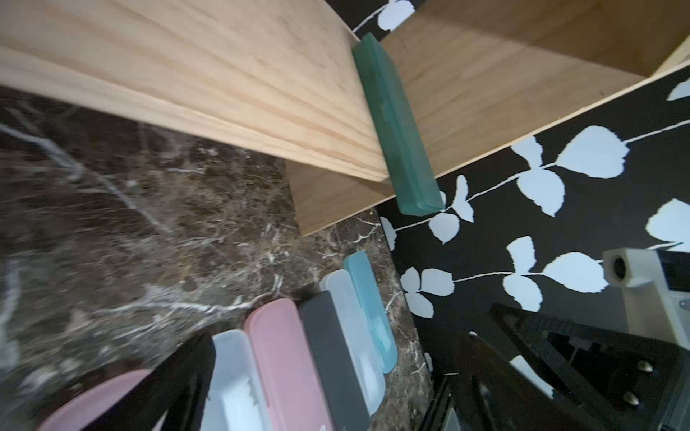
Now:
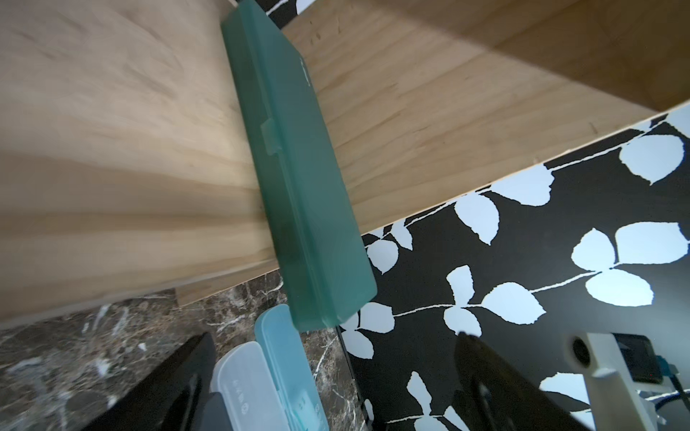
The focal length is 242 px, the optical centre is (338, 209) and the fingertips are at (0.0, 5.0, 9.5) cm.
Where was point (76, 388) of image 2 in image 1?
[262, 264]
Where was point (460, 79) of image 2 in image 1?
[507, 67]
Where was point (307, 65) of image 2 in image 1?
[396, 67]
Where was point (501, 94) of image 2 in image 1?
[535, 75]
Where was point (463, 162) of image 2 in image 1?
[507, 123]
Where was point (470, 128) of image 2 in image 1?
[513, 99]
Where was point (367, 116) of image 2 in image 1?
[439, 97]
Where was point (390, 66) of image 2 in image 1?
[456, 63]
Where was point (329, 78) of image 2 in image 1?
[412, 75]
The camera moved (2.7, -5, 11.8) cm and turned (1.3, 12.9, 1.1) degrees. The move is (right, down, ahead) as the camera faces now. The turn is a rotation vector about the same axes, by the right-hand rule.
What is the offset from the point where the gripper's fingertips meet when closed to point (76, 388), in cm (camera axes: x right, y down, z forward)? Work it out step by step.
Same point in image 1: (262, 264)
Lens distortion: small
Corrected for the turn = (262, 264) rotated by (-1.3, -12.9, -1.1) degrees = (197, 278)
Shift in x = 197 - 76 = 121 px
Pixels from centre = 197 - 338 = -141 px
Depth = (focal length × move right - pixels from centre × move ahead) / shift = (242 × 2.7 - (-141) × 11.8) / 121 = (653.4 - (-1663.8)) / 121 = 2317.2 / 121 = 19.2 cm
Right of the camera ≈ -20.9 cm
Down from the camera ≈ 13.4 cm
From the fingertips = (right, down, depth) - fingertips = (-20.9, 13.4, 19.2) - (0.0, 5.0, 9.5) = (-20.9, 8.4, 9.7) cm
Between the fingers? no
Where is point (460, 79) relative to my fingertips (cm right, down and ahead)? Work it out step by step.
Same point in image 1: (507, 67)
Lens distortion: small
Corrected for the turn = (507, 67) rotated by (-1.3, -12.9, -1.1) degrees = (432, 88)
Shift in x = 432 - 460 = -28 px
Pixels from centre = 432 - 338 = 94 px
Depth = (focal length × move right - pixels from centre × move ahead) / shift = (242 × 2.7 - 94 × 11.8) / (-28) = (653.4 - 1109.2) / (-28) = -455.8 / (-28) = 16.3 cm
Right of the camera ≈ 8.2 cm
Down from the camera ≈ -8.2 cm
From the fingertips = (right, down, depth) - fingertips = (8.2, -8.2, 16.3) - (0.0, 5.0, 9.5) = (8.2, -13.2, 6.8) cm
Between the fingers? no
